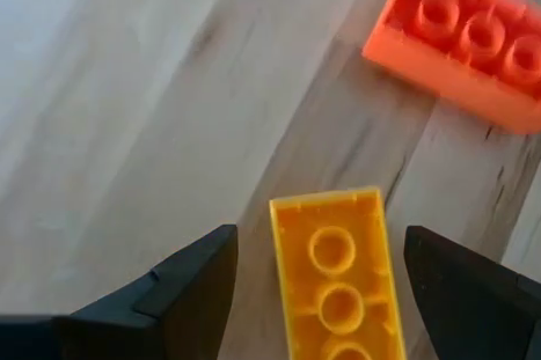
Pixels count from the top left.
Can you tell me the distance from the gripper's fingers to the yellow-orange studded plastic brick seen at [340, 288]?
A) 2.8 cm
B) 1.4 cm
B
